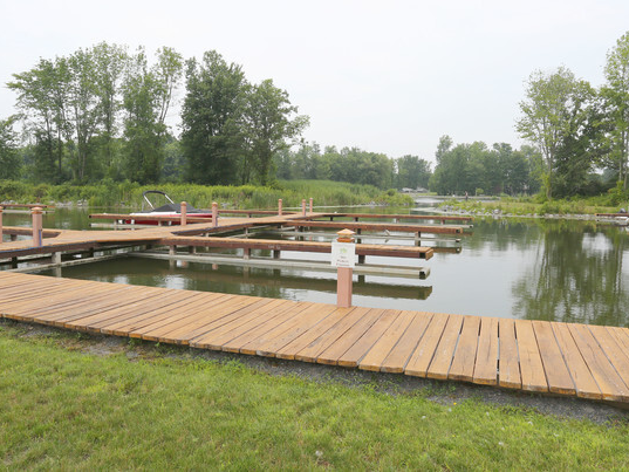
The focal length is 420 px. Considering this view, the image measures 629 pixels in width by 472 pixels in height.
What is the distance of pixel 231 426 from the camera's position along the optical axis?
7.99 ft

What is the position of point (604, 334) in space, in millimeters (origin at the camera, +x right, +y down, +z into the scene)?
(2690, 911, 3725)

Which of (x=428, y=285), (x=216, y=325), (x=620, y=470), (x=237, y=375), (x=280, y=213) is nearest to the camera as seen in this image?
(x=620, y=470)

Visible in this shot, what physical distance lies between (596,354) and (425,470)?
2116 mm

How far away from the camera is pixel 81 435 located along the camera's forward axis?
92.6 inches

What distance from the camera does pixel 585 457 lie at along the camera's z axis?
2.11 metres

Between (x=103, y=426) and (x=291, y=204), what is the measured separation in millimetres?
28011

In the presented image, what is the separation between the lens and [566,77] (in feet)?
115

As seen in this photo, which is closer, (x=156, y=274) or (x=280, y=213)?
(x=156, y=274)

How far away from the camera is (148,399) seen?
2758mm

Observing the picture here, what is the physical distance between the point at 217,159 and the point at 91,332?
1493 inches

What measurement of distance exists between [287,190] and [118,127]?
2054 cm

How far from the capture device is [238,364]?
344 cm

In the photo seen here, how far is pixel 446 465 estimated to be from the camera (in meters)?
2.08

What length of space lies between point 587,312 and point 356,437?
5.02 m

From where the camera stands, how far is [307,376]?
3259 mm

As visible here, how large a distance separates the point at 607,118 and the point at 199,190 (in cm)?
3485

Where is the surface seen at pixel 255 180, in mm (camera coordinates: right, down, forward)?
(-5554, -5276, 40604)

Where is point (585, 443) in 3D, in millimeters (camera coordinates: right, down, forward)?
(1511, 1158, 2254)

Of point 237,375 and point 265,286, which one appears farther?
point 265,286

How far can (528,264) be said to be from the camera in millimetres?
9637

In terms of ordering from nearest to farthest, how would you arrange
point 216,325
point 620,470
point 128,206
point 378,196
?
1. point 620,470
2. point 216,325
3. point 128,206
4. point 378,196
